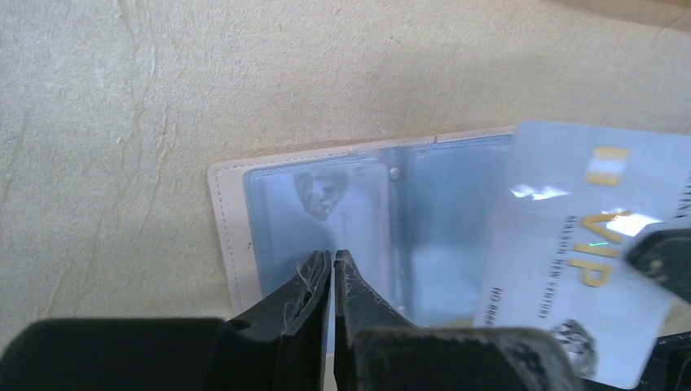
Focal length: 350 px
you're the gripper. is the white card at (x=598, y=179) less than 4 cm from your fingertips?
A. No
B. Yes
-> A. No
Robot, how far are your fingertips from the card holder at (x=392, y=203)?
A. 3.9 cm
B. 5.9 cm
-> A. 3.9 cm
